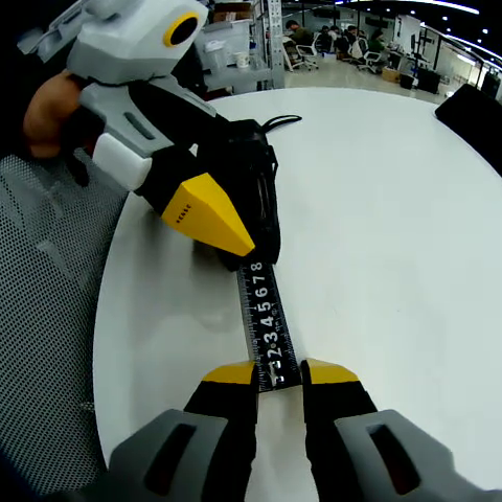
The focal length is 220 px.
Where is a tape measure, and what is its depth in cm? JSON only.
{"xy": [269, 340], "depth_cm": 11.7}
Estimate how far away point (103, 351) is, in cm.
12.8
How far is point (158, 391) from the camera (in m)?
0.115
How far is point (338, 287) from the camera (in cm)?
14.9
